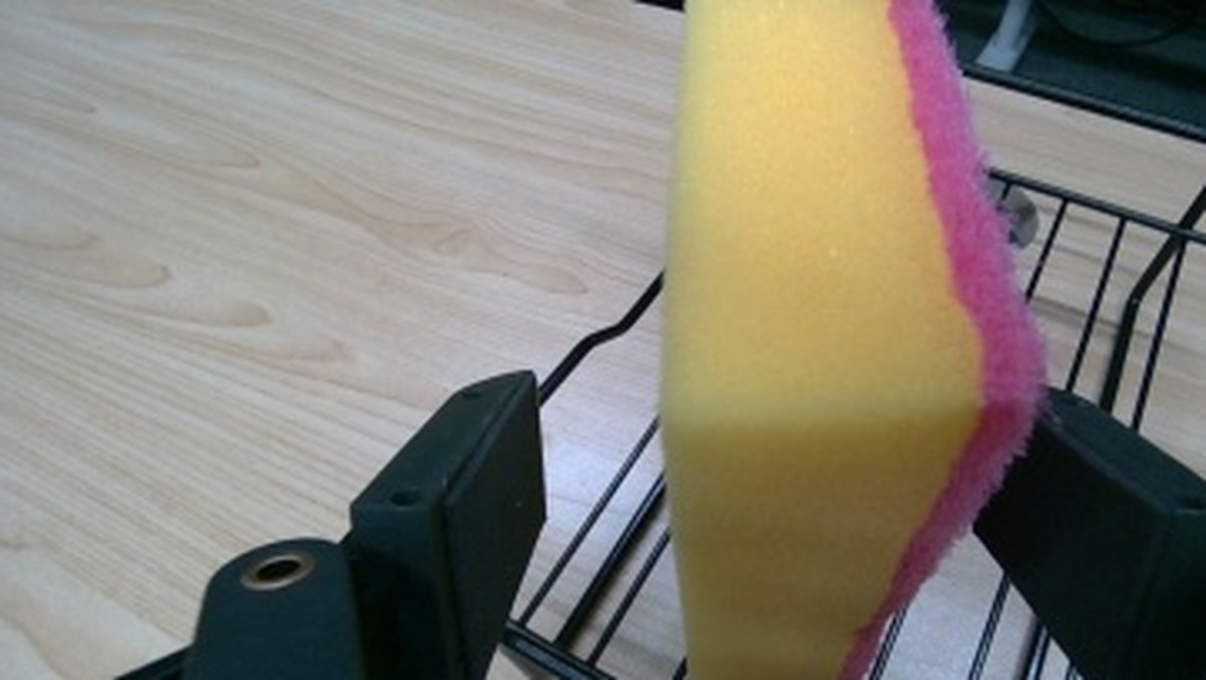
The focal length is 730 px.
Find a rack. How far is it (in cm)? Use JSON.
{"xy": [1147, 285], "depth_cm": 23.2}
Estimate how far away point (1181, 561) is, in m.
0.07
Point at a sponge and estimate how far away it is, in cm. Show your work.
Location: (821, 385)
Endpoints: (664, 356), (1044, 356)
Size in pixels = 1044 - 664 = 380 px
Actual size ≈ 2.9 cm
Distance = focal length * actual size / size in pixels = 730 * 2.9 / 380 = 5.6 cm
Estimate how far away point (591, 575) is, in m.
0.20
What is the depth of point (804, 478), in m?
0.06
